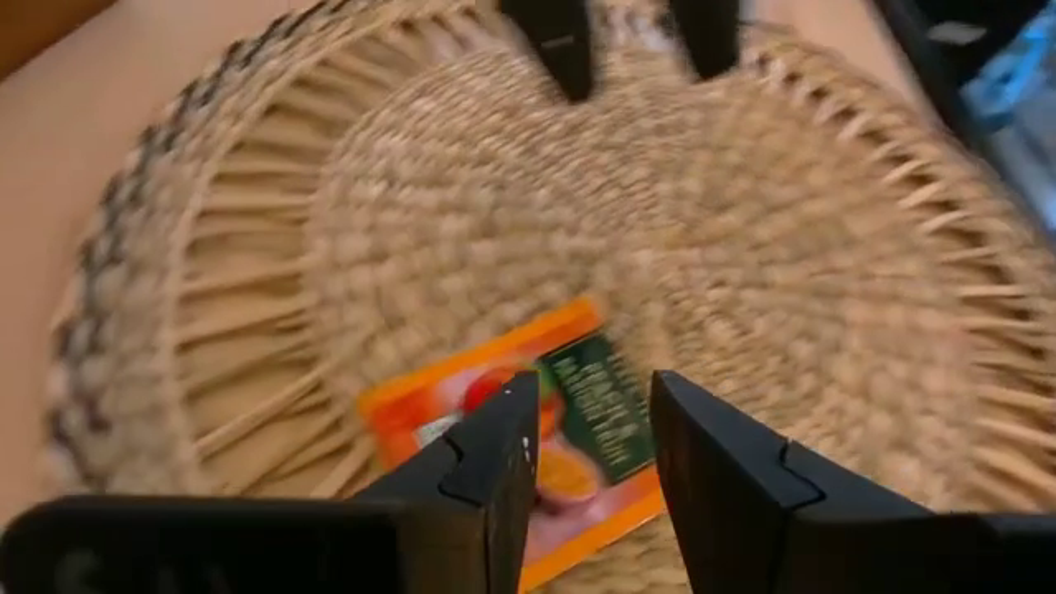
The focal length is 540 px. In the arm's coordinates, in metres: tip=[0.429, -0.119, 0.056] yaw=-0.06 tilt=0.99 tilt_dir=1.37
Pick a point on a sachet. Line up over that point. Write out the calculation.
Sachet: at (570, 474)
Spot straight below the gripper: (535, 467)
Offset right in the image ≈ 0.010 m
Offset up in the image ≈ -0.001 m
Image right, in the arm's axes = (cos(yaw), sin(yaw)) = (cos(-0.06), sin(-0.06)) = (0.998, -0.060)
Image up, in the arm's axes = (-sin(yaw), cos(yaw)) = (0.060, 0.998)
Move = offset right × image right + offset up × image up = 0.010 × (0.998, -0.060) + (-0.001) × (0.060, 0.998) = (0.010, -0.002) m
Goal = tip + move = (0.429, -0.119) + (0.010, -0.002) = (0.439, -0.121) m
Distance to move = √(0.010² + (-0.002)²) = 0.010 m
Already lined up (within 0.02 m)? 0.010 < 0.02, so yes
